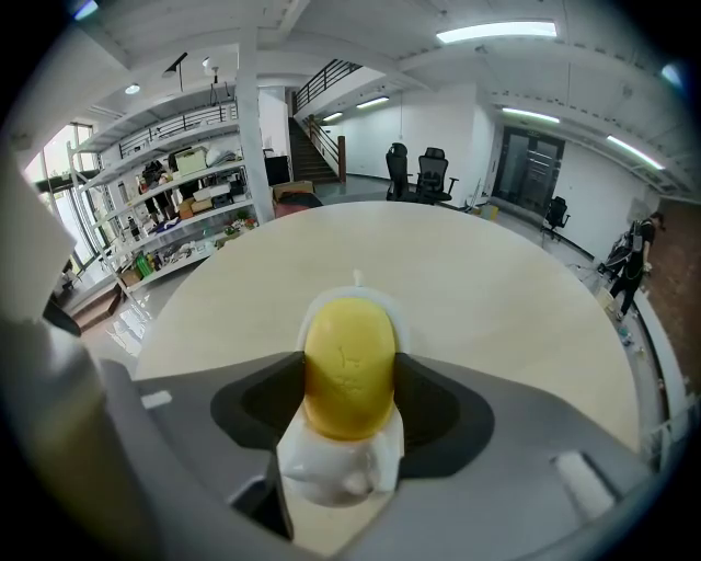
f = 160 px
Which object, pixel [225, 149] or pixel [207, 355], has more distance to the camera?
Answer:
pixel [225, 149]
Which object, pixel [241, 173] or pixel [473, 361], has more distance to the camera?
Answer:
pixel [241, 173]
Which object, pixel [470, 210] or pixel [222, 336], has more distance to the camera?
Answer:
pixel [470, 210]
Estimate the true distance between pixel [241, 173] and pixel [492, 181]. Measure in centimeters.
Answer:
595 centimetres
